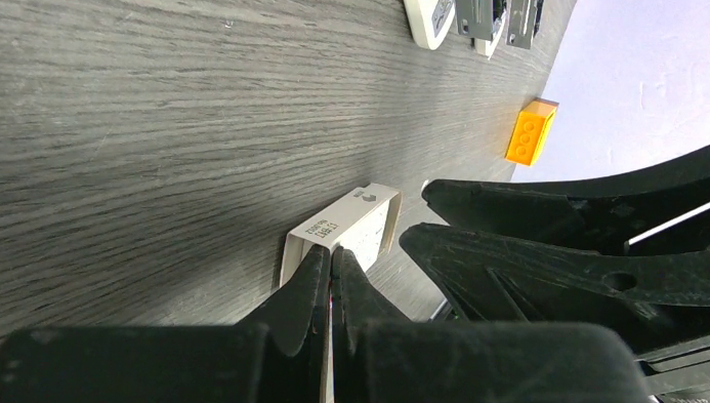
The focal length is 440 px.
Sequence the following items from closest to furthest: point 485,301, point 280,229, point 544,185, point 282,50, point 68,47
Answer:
1. point 68,47
2. point 282,50
3. point 280,229
4. point 485,301
5. point 544,185

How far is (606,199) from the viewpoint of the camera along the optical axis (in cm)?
19.1

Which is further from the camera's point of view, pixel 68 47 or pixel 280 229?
pixel 280 229

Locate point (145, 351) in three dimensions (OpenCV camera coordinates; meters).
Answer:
(-0.015, 0.011, 0.032)

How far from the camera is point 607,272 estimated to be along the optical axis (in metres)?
0.152

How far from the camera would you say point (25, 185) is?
0.068 m

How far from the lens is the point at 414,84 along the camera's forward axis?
0.668 ft

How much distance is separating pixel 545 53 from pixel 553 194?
437mm

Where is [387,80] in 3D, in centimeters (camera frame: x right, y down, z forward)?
(1.3, -4.8, 17.7)

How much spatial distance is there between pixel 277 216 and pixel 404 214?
13.7 cm

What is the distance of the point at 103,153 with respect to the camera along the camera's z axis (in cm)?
7.8

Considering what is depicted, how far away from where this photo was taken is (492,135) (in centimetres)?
43.9

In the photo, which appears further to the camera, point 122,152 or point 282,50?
point 282,50

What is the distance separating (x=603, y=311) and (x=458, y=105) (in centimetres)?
15.9

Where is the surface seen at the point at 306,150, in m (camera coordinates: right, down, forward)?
(-0.015, -0.016, 0.141)

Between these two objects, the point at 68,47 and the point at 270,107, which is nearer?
the point at 68,47

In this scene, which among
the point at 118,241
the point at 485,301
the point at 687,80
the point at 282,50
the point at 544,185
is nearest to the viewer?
the point at 118,241

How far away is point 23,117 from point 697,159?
0.734 ft

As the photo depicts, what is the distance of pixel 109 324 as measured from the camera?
0.094 m

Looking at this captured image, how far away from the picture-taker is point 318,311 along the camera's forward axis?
0.290 ft

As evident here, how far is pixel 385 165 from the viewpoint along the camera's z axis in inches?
8.15

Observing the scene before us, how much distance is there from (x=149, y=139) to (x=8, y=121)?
2.6cm

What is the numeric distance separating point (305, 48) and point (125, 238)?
68 millimetres
